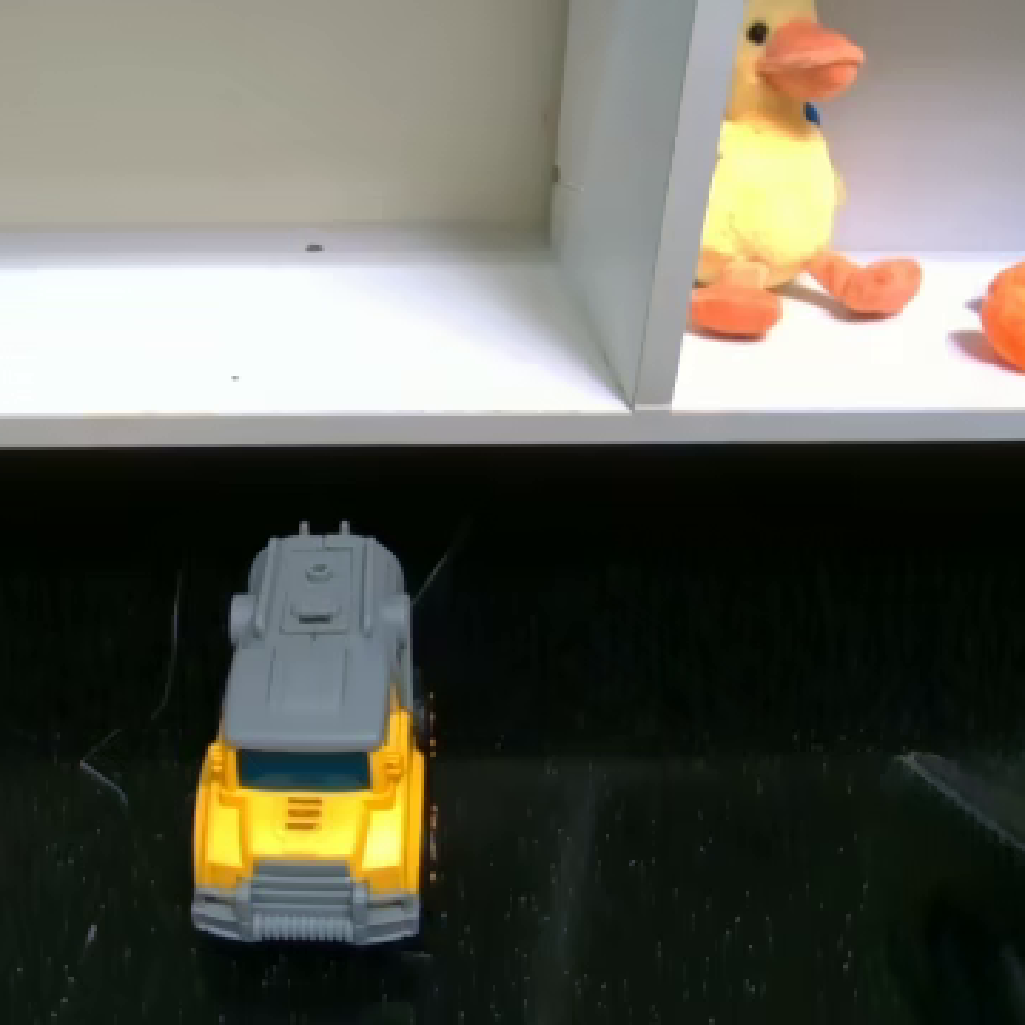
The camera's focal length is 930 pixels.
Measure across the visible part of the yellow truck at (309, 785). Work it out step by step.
Physical span ~ 10.8 cm
Edge pixels: (305, 940), (318, 536)
Span in the image = sqrt((318 - 305)**2 + (940 - 536)**2) = 404 px
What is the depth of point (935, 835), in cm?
8.6
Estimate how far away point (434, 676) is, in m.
0.327
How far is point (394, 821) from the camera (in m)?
0.220
